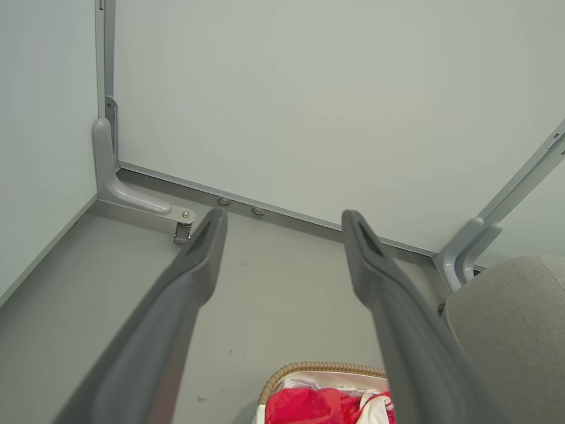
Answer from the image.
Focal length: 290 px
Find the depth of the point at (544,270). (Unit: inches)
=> 19.2
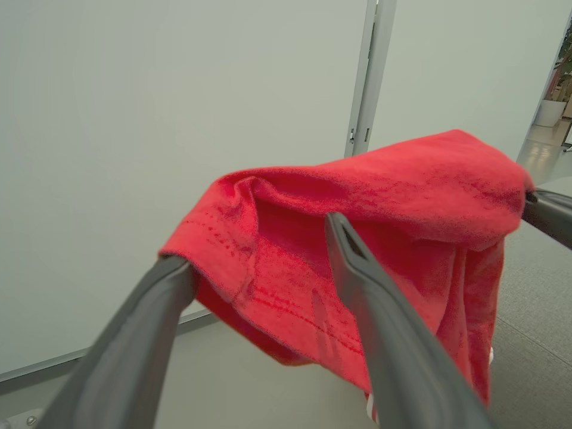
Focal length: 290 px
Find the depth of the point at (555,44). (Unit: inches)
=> 39.5
